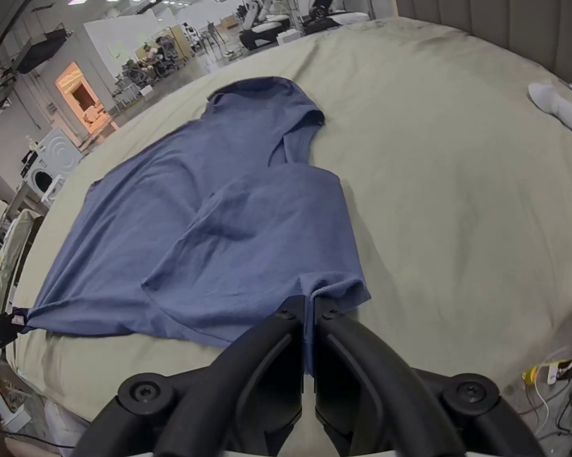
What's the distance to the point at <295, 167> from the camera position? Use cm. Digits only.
23.2
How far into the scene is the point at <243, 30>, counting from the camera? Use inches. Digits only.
110.2
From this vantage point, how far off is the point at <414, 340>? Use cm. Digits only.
12.9
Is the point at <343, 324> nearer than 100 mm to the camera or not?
yes
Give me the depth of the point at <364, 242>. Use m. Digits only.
0.183
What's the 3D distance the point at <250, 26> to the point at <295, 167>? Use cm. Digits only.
408.9
